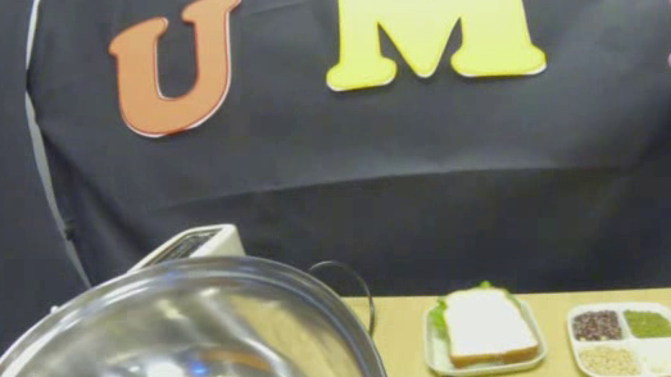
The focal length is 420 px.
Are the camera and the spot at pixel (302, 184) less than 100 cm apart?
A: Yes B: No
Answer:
A
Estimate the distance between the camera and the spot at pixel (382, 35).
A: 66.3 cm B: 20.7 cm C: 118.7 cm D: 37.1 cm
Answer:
A
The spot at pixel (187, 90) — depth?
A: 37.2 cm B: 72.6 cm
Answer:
B
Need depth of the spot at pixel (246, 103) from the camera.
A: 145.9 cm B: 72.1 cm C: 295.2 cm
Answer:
B
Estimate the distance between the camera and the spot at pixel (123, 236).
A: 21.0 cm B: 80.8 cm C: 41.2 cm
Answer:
B
